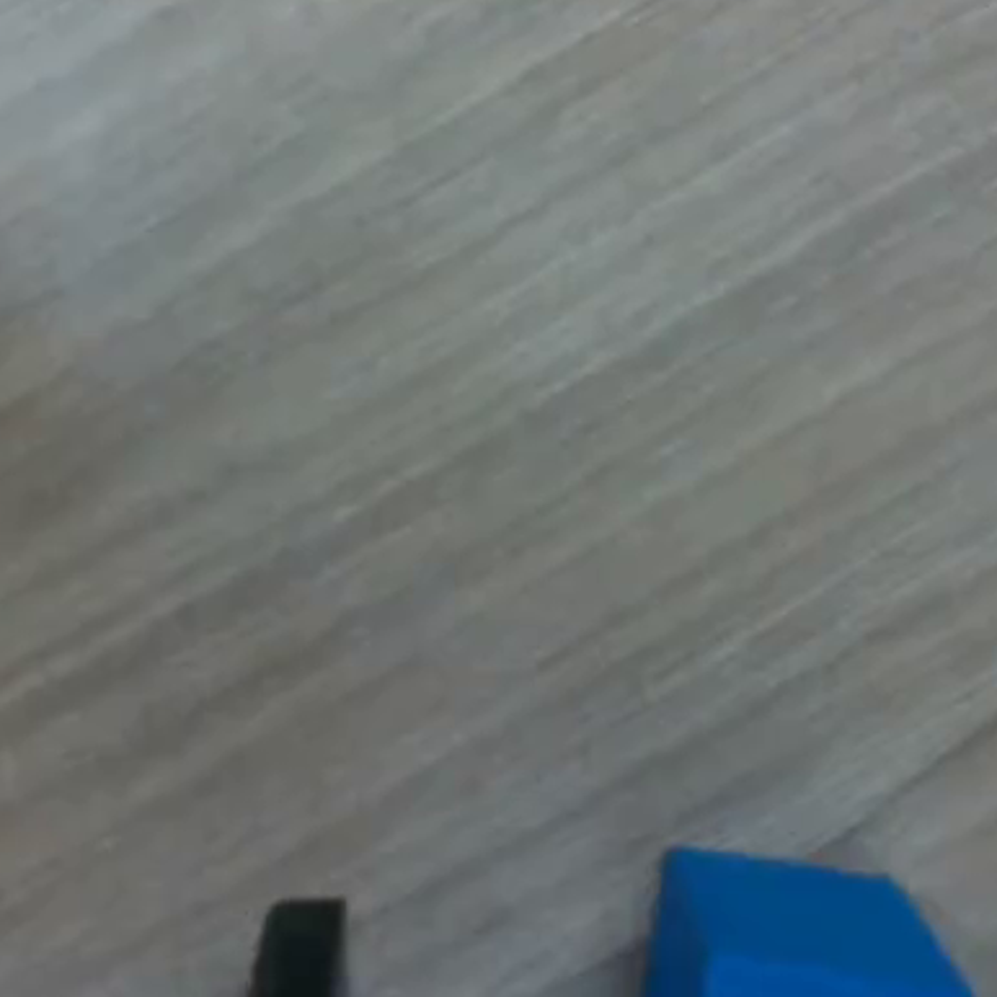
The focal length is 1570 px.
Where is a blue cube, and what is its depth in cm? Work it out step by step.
Position in the image: (760, 938)
Endpoints: (654, 933), (933, 933)
Size in pixels = 933 - 654 = 279 px
Physical size: about 2.8 cm
Depth = focal length * physical size / size in pixels = 1570 * 2.8 / 279 = 15.8 cm
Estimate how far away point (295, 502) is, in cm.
16.5
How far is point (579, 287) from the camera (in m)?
0.16
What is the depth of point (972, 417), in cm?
16.5
